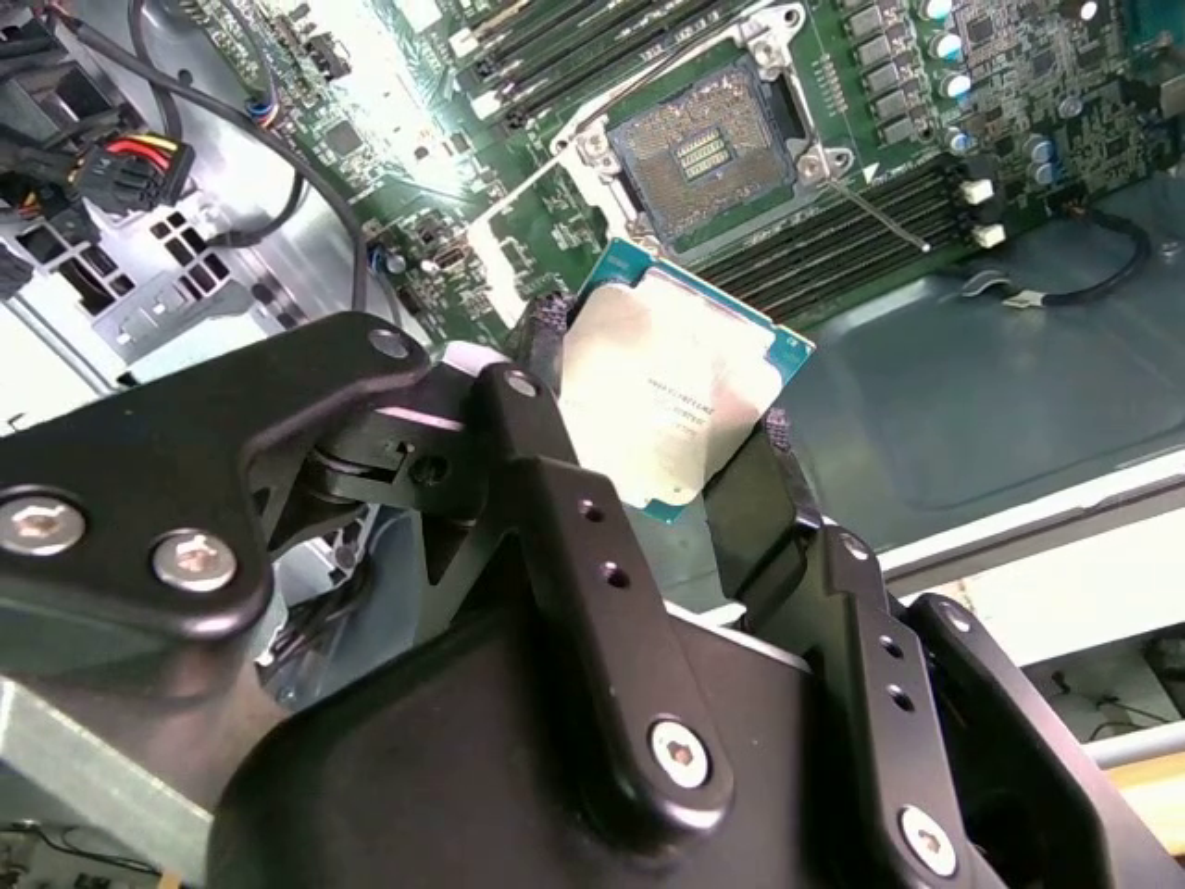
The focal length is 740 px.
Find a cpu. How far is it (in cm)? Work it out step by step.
Location: (689, 371)
Endpoints: (568, 332), (745, 438)
Size in pixels = sqrt((745 - 568)^2 + (438 - 332)^2) = 206 px
Physical size: about 4.2 cm
Depth = focal length * physical size / size in pixels = 740 * 4.2 / 206 = 15.1 cm
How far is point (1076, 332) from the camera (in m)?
0.249
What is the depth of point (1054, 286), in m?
0.270
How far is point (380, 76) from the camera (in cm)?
27.3
